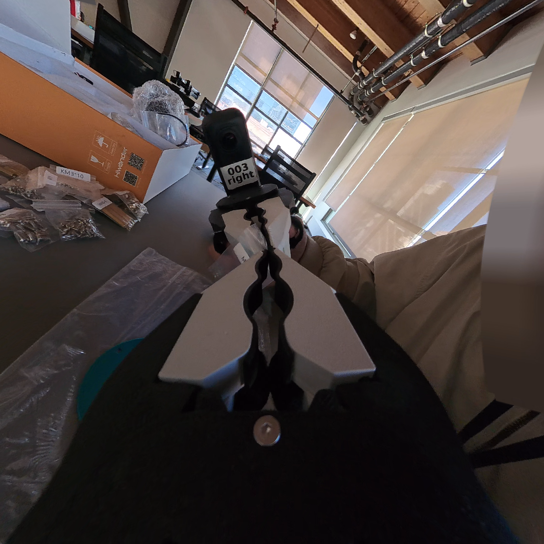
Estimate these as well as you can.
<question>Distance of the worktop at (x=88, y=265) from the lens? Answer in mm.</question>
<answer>207 mm</answer>
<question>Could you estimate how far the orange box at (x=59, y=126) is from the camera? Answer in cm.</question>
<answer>27.7 cm</answer>
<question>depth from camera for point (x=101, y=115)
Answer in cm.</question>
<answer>27.5 cm</answer>
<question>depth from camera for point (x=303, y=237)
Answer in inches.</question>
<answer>12.9 in</answer>
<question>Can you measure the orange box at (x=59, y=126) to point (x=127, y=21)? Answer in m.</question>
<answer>7.057 m</answer>
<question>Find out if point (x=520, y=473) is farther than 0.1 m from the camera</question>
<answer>yep</answer>
